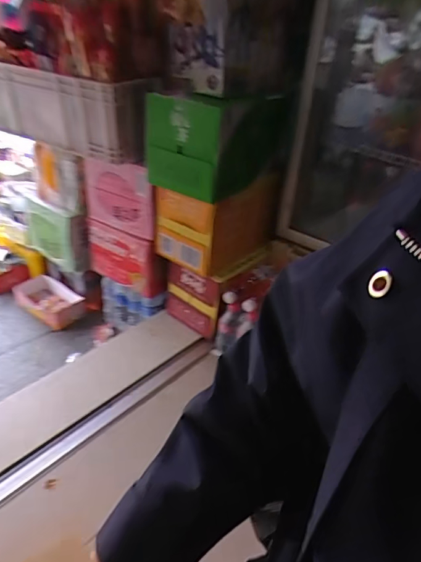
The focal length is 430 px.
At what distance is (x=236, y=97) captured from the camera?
39.33 inches

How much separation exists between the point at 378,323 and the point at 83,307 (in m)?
1.37

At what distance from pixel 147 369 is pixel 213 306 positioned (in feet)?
0.78

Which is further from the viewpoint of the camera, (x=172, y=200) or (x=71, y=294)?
(x=71, y=294)

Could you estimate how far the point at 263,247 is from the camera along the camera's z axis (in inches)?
48.98

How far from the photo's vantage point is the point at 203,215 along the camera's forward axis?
102.0cm

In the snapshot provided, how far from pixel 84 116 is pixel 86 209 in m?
0.30

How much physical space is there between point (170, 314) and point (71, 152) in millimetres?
527

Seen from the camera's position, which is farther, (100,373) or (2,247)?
(2,247)

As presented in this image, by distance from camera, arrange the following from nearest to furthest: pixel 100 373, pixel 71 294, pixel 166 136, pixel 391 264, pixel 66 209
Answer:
1. pixel 391 264
2. pixel 166 136
3. pixel 100 373
4. pixel 66 209
5. pixel 71 294

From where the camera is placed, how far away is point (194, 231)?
1.06 m

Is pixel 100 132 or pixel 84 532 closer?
pixel 84 532

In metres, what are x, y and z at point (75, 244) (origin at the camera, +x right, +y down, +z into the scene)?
(-0.399, -0.109, 1.260)

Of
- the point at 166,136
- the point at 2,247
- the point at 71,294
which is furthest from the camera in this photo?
the point at 2,247

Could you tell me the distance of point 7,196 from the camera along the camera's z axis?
144.7cm

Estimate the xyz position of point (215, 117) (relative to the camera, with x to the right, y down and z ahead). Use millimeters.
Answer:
(10, -352, 915)

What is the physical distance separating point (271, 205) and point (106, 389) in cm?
66.2

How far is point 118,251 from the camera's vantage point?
1.22 meters

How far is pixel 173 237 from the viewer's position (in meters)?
1.08

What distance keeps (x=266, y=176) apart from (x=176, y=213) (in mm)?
257

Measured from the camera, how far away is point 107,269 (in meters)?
1.27

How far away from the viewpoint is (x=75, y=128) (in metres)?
1.03

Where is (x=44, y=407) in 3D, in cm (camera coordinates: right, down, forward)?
(-37.8, 28.8, 96.6)
